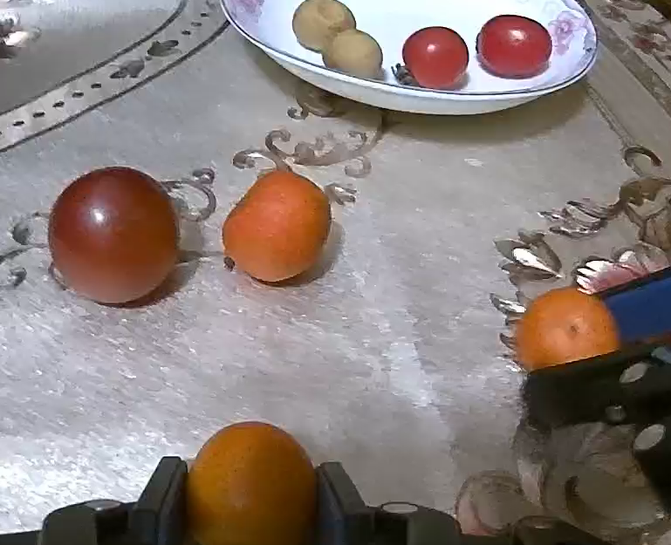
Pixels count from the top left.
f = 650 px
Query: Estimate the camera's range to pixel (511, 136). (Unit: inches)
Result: 10.8
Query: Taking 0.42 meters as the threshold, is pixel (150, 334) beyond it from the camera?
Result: no
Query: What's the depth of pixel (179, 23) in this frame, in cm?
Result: 31.8
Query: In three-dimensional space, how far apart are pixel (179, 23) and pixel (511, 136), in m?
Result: 0.178
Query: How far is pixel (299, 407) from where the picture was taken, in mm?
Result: 179
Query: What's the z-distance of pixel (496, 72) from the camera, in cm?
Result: 28.9
